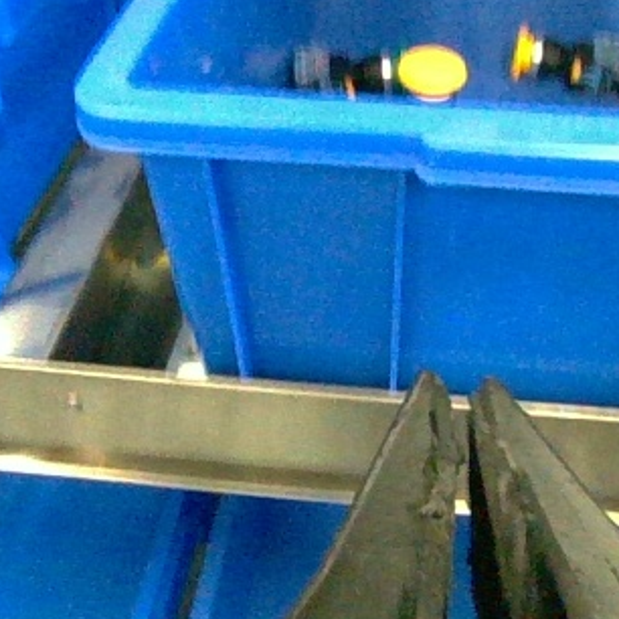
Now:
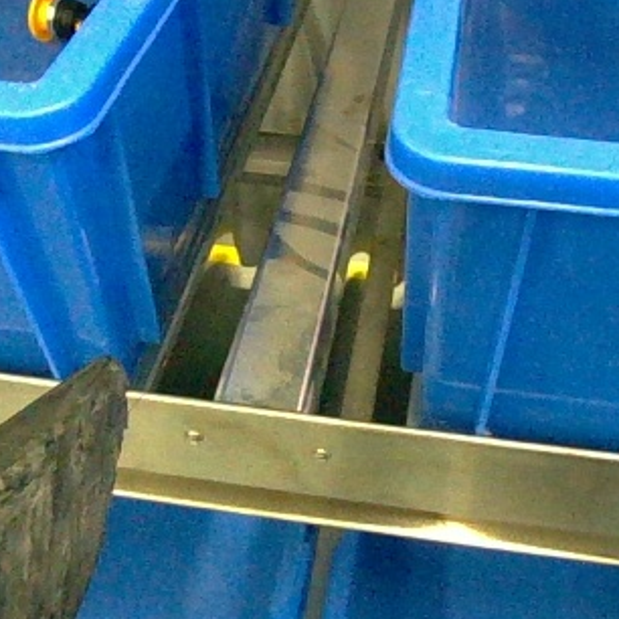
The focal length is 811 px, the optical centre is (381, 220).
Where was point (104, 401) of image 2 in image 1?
on the gripper
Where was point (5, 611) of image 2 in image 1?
on the gripper
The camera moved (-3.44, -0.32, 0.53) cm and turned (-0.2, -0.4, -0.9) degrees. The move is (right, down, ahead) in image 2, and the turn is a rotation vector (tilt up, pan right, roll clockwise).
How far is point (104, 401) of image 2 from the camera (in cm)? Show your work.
In image 1: it moves with the camera, so can't triangulate
Depth by eye ≈ 9.3 cm
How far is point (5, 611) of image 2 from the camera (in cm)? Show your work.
In image 1: it moves with the camera, so can't triangulate
Depth by eye ≈ 6.7 cm
